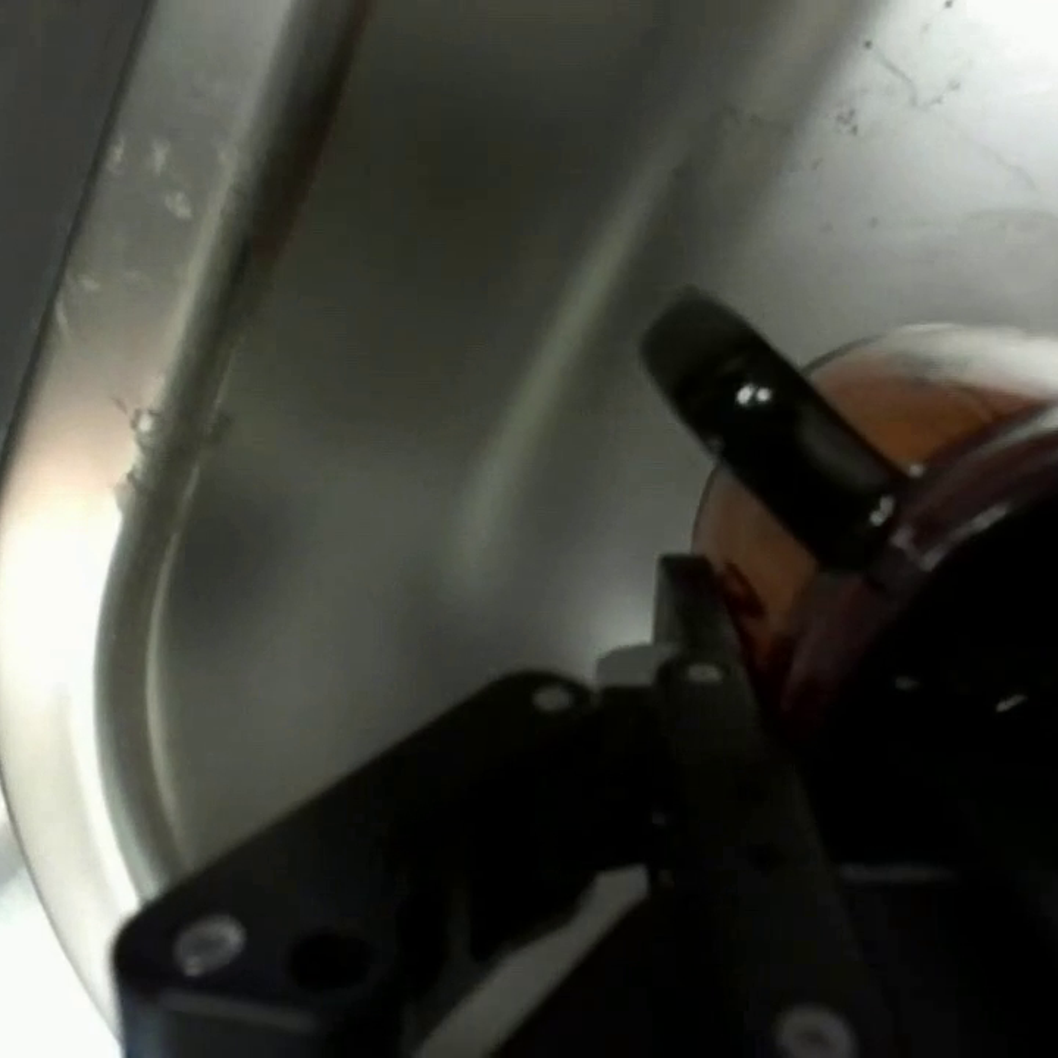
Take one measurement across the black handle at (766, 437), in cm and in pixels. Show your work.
Real span: about 1.5 cm
Edges: (732, 472), (814, 388)
Span in the image = sqrt((814 - 732)^2 + (472 - 388)^2) = 117 px
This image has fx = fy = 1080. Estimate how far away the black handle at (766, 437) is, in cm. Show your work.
Distance = focal length * real span / span in the image = 1080 * 1.5 / 117 = 13.8 cm
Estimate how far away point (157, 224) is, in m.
0.17
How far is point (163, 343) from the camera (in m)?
0.18
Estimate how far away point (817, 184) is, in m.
0.26
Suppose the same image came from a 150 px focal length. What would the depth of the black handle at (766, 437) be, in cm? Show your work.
Distance = focal length * real span / span in the image = 150 * 1.5 / 117 = 1.9 cm
